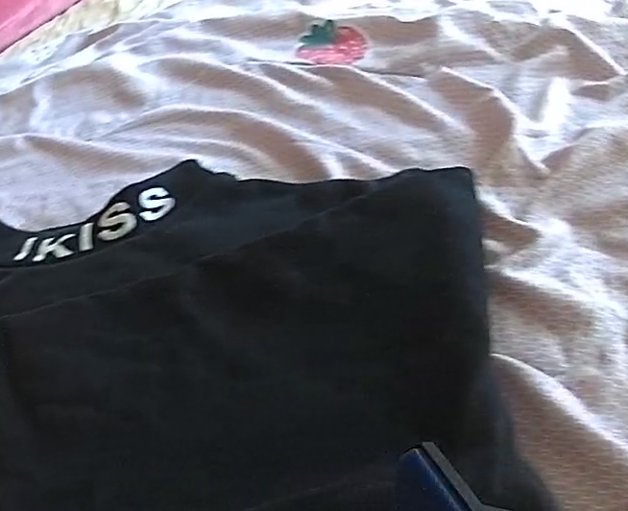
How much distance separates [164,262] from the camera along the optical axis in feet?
0.92

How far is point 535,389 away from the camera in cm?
20.0

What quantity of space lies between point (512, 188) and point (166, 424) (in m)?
0.20

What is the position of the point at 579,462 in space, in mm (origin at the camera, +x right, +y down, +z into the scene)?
(93, 66, 176)

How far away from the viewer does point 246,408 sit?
0.708 ft

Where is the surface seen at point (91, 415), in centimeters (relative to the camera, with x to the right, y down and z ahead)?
(-8.9, 6.6, 22.2)

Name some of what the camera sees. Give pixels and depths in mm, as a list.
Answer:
- lilac printed sheet (593,153): 279 mm
- black sweatshirt (221,365): 232 mm

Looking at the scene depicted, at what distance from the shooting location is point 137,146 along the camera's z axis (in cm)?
38.5

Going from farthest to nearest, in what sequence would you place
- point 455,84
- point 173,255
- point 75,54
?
1. point 75,54
2. point 455,84
3. point 173,255

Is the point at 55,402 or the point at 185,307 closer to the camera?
the point at 55,402

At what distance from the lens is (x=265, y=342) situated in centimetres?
23.6

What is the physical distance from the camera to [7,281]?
0.943 feet

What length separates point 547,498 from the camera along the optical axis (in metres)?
0.16

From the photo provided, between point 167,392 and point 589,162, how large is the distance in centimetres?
23.2

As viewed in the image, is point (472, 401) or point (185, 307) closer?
point (472, 401)

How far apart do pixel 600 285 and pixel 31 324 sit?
0.869 feet

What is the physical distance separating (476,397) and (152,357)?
5.26 inches

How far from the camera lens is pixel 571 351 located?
0.22 metres
